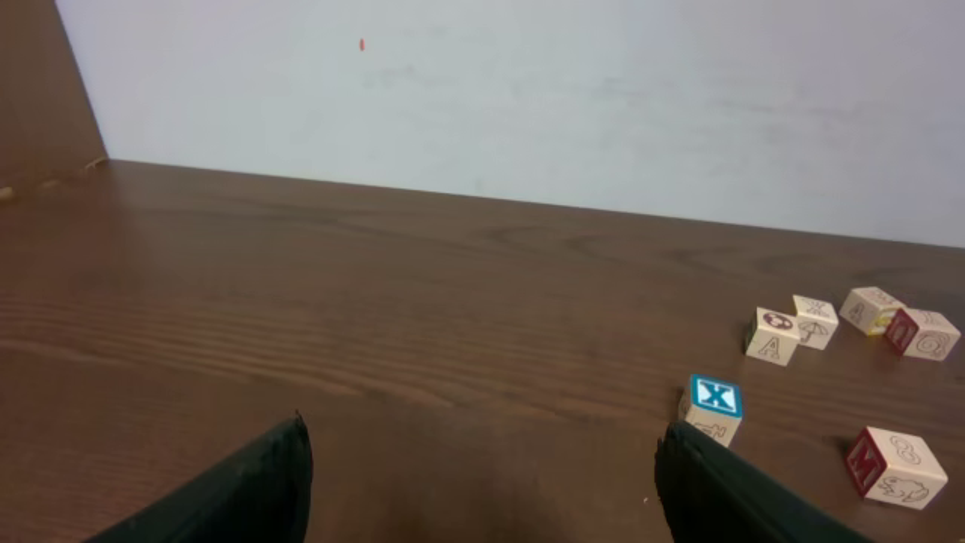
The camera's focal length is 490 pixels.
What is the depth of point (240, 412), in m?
0.304
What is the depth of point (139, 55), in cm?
56.9
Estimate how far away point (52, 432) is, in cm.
28.2
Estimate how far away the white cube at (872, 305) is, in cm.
42.0
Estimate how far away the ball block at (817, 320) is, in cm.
40.0
